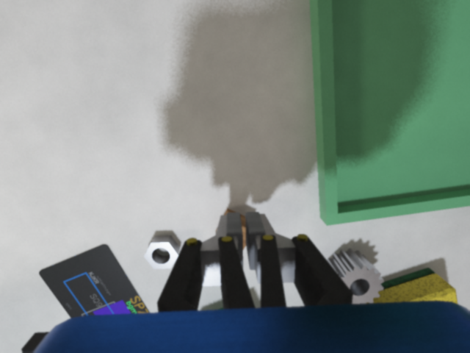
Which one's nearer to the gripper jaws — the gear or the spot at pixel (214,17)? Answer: The gear.
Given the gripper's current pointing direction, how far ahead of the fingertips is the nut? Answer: 2.7 centimeters.
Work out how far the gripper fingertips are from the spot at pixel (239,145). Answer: 5.3 centimeters.
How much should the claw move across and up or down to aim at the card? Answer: 10.5 centimeters left and 5.7 centimeters down.
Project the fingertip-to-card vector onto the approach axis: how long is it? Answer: 3.0 centimeters.
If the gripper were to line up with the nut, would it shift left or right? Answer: Left.
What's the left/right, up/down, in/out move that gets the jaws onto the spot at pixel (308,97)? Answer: 4.2 centimeters right, 7.2 centimeters up and 3.1 centimeters forward.
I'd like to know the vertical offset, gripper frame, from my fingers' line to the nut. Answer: 3.5 centimeters down.
